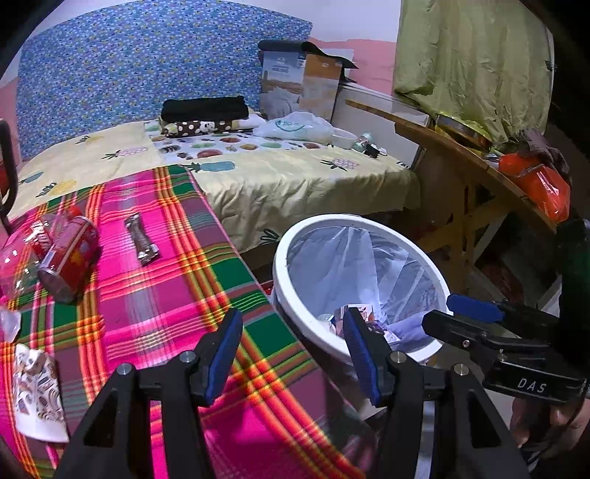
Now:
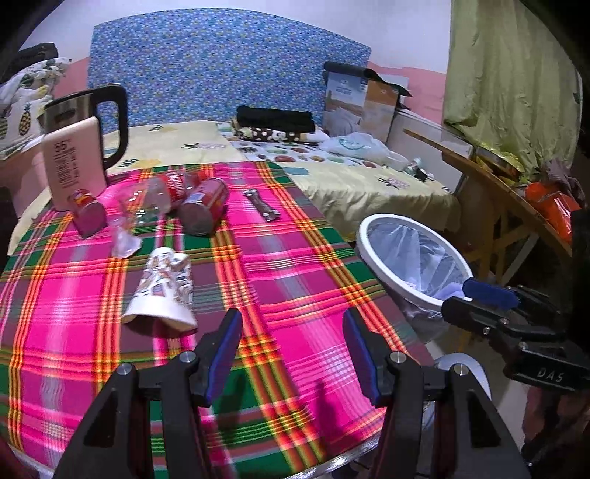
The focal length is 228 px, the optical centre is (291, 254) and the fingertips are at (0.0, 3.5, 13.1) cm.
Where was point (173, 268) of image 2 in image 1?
[29, 373]
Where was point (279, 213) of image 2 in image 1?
[159, 248]
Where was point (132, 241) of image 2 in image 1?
[14, 318]
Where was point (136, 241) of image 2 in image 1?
[18, 319]
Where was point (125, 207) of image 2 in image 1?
[7, 272]
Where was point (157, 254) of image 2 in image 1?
[16, 353]
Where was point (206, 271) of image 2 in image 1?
[72, 359]
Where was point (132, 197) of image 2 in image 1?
[9, 258]
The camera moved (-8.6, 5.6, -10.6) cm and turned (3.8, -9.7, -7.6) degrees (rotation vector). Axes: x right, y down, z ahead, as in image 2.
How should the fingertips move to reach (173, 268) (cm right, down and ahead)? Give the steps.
Match in image 1: (29, 373)
Lens distortion: too large to triangulate
Depth ≈ 19.1 cm
Right of the camera ≈ -11.0 cm
Down from the camera ≈ 1.3 cm
From the fingertips = (right, down, depth) - fingertips = (-11.0, 1.3, 19.1) - (0.0, 3.5, 13.1) = (-11.0, -2.2, 6.0) cm
Between the fingers? no
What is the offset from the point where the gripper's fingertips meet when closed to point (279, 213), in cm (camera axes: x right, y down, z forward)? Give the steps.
Match in image 1: (159, 248)
Lens distortion: too large to triangulate
Depth ≈ 34.3 cm
Right of the camera = (x - centre x) * depth / focal length = (279 - 291) * 34.3 / 228 = -1.8 cm
Down from the camera = (y - centre y) * depth / focal length = (213 - 254) * 34.3 / 228 = -6.2 cm
From the fingertips = (right, down, depth) - fingertips = (-1.8, -6.2, 34.3) - (0.0, 3.5, 13.1) = (-1.8, -9.7, 21.2) cm
Between the fingers? no
